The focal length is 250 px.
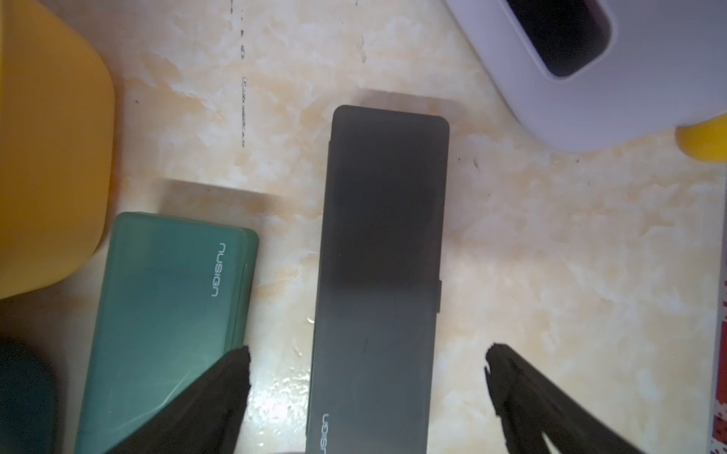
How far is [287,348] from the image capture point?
6.49 inches

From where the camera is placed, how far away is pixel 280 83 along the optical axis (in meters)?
0.169

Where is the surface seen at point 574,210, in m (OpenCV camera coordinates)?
(0.146, -0.008, 0.178)

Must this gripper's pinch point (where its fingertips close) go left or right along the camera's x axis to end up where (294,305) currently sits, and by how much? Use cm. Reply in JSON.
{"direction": "left", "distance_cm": 4.7}

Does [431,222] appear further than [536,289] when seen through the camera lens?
No

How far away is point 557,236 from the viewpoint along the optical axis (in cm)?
17.7

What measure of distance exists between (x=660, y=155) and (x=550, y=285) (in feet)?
0.395

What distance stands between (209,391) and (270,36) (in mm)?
188

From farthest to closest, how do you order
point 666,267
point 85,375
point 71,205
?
point 666,267, point 85,375, point 71,205

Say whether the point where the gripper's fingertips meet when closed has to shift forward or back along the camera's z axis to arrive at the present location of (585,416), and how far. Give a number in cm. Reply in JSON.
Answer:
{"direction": "back", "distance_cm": 3.2}

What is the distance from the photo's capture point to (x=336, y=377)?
142mm

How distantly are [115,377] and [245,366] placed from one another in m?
0.102

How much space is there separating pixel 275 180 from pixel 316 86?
6.4cm

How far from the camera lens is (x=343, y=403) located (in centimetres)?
14.2

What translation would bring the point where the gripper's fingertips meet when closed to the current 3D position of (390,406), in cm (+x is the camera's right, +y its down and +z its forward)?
(1.3, 4.5, 4.8)

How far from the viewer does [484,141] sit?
6.90 inches

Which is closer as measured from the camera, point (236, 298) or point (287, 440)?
point (236, 298)

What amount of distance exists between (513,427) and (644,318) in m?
0.178

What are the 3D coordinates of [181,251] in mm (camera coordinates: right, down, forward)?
(-100, 14, 138)

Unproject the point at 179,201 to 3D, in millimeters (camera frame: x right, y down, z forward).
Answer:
(-119, -13, 162)

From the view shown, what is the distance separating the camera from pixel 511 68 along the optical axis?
0.150m

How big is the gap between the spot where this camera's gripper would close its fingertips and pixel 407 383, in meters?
0.064

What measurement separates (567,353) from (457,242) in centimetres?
10.5

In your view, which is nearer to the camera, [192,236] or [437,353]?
[192,236]

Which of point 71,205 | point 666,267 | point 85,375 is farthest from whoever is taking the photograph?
point 666,267

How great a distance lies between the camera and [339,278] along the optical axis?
144mm

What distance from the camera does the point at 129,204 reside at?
16.0 cm
